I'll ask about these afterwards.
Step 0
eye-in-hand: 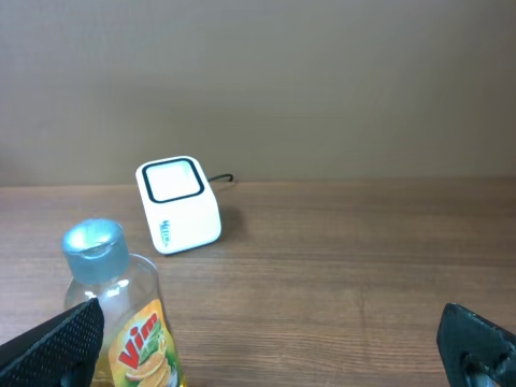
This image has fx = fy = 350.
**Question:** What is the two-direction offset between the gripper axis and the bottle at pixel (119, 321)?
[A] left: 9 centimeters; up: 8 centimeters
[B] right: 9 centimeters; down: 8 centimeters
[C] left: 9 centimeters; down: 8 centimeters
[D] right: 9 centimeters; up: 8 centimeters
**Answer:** [C] left: 9 centimeters; down: 8 centimeters

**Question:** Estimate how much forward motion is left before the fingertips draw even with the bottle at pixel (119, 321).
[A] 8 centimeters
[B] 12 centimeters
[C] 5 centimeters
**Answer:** [A] 8 centimeters

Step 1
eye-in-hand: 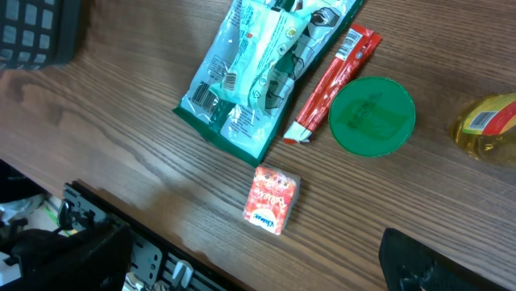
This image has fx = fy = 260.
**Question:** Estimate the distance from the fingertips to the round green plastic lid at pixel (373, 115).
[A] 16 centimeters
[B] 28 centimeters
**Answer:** [A] 16 centimeters

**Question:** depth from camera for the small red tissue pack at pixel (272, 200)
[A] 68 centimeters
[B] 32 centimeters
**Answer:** [B] 32 centimeters

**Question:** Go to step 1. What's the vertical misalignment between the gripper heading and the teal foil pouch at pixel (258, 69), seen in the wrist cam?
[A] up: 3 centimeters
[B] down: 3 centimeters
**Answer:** [A] up: 3 centimeters

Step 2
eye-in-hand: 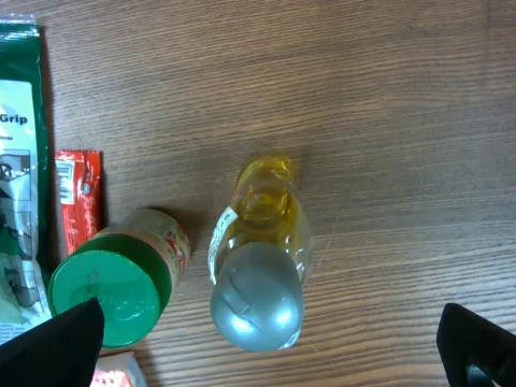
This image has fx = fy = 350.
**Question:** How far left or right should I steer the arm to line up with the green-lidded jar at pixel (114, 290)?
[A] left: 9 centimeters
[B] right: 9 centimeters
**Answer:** [A] left: 9 centimeters

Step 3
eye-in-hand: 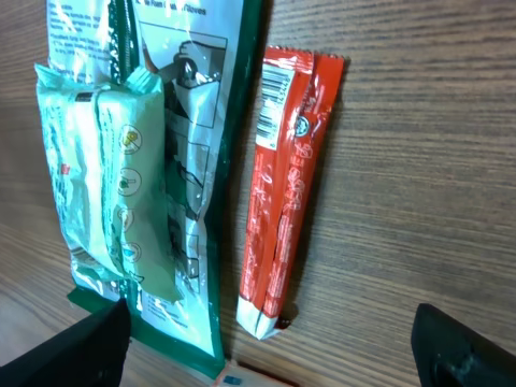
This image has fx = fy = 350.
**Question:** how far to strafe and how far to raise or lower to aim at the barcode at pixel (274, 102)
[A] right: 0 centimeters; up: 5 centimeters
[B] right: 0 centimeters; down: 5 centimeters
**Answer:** [A] right: 0 centimeters; up: 5 centimeters

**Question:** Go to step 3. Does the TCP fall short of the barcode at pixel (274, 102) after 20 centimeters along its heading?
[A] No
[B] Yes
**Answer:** [A] No

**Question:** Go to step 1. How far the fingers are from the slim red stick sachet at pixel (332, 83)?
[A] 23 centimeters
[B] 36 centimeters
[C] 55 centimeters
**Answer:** [A] 23 centimeters

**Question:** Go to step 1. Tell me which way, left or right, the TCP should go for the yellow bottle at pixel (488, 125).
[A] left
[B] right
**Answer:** [B] right

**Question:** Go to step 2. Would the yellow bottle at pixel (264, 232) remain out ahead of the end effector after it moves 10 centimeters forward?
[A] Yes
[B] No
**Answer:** [B] No

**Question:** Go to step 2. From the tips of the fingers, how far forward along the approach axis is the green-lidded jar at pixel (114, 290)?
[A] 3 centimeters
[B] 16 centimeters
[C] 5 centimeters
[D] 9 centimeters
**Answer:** [D] 9 centimeters

